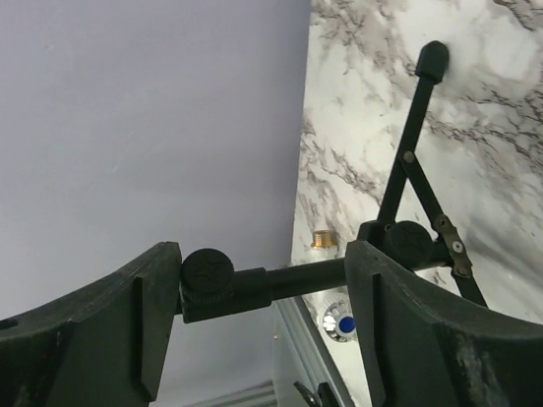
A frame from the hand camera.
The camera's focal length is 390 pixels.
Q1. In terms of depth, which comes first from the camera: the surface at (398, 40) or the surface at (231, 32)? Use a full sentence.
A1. For the surface at (398, 40) versus the surface at (231, 32), closer to the camera is the surface at (398, 40).

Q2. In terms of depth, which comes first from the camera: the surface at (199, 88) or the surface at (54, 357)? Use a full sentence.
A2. For the surface at (199, 88) versus the surface at (54, 357), closer to the camera is the surface at (54, 357).

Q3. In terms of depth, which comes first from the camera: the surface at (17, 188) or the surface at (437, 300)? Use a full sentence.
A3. For the surface at (17, 188) versus the surface at (437, 300), closer to the camera is the surface at (437, 300).

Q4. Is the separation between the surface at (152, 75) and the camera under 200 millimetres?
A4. No.

